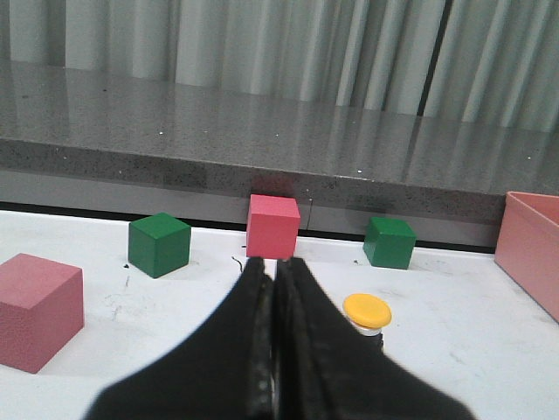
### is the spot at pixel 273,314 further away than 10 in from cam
no

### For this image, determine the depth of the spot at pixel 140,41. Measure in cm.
107.3 cm

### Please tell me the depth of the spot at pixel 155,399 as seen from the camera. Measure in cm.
5.6 cm

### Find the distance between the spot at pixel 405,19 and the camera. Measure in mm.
1140 mm

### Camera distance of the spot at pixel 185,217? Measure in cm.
58.4 cm

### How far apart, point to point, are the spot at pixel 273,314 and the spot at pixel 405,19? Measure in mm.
1187 mm

